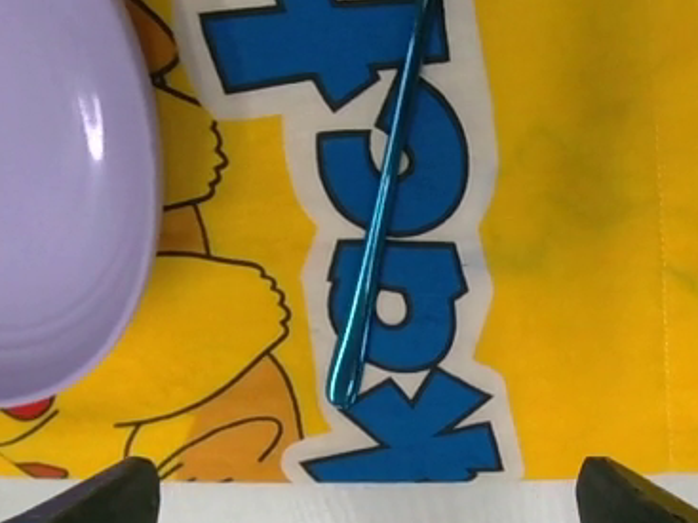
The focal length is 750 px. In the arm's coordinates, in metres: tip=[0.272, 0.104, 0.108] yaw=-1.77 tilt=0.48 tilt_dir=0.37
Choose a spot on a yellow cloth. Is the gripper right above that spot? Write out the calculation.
Yellow cloth: at (643, 73)
Spot straight below the gripper: (449, 301)
Error right in the picture ≈ 0.046 m
Error up in the picture ≈ 0.067 m
Picture right, in the arm's axes = (cos(yaw), sin(yaw)) = (cos(-1.77), sin(-1.77)) = (-0.198, -0.980)
Picture up, in the arm's axes = (-sin(yaw), cos(yaw)) = (0.980, -0.198)
Move = error right × picture right + error up × picture up = 0.046 × (-0.198, -0.980) + 0.067 × (0.980, -0.198) = (0.057, -0.058) m
New position = tip + move = (0.272, 0.104) + (0.057, -0.058) = (0.329, 0.046) m
Distance to move = √(0.057² + (-0.058)²) = 0.081 m
Lined up (within 0.02 m)? 0.081 ≥ 0.02, so no
